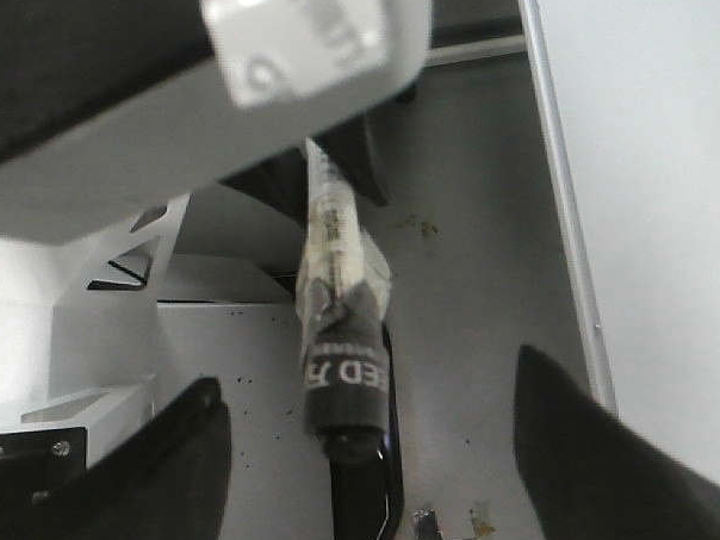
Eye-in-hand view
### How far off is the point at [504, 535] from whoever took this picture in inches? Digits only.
37.7

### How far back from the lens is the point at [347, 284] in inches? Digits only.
5.9

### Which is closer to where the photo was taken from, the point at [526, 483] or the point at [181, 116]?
point at [181, 116]

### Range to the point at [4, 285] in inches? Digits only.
17.5

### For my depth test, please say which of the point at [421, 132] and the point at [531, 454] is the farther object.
point at [421, 132]

